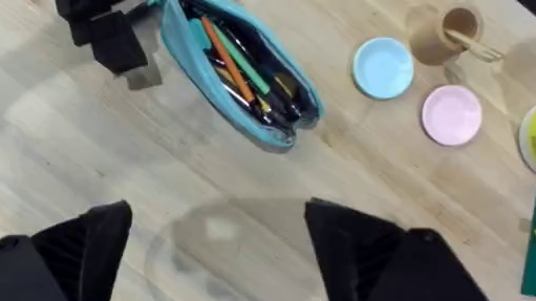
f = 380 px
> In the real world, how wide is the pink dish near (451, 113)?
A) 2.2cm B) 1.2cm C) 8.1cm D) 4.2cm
C) 8.1cm
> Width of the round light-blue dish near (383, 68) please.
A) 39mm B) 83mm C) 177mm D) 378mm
B) 83mm
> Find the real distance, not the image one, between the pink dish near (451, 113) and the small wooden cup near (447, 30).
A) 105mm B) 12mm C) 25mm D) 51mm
A) 105mm
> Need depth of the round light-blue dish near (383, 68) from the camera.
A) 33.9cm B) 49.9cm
B) 49.9cm
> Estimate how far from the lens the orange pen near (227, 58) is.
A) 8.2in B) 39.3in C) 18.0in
C) 18.0in
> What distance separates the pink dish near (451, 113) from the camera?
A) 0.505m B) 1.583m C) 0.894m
A) 0.505m
